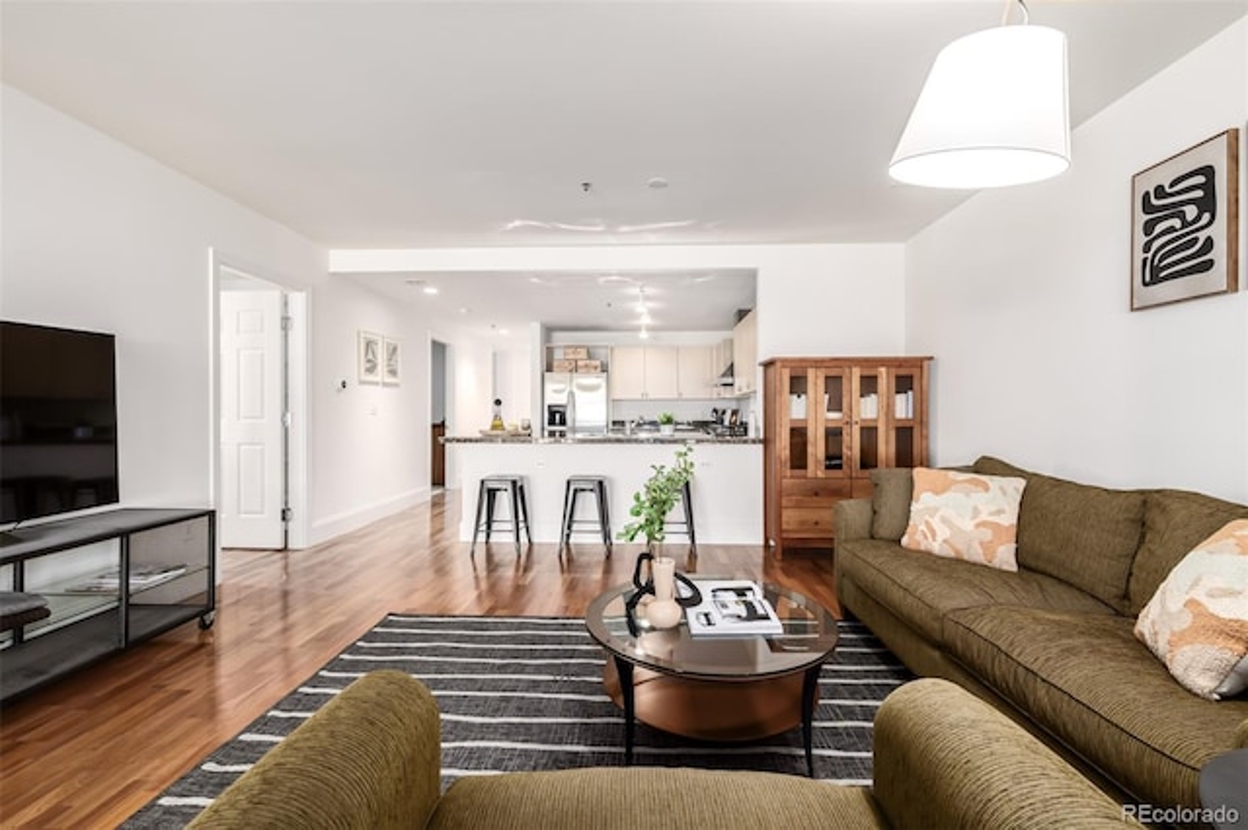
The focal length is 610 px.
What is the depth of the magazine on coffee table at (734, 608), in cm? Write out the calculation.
Endpoints: (686, 620), (780, 621)
True size: about 34.1 cm
Size in the image = sqrt((780 - 686)^2 + (621 - 620)^2) = 94 px
Distance = focal length * true size / size in the image = 610 * 34.1 / 94 = 221.3 cm
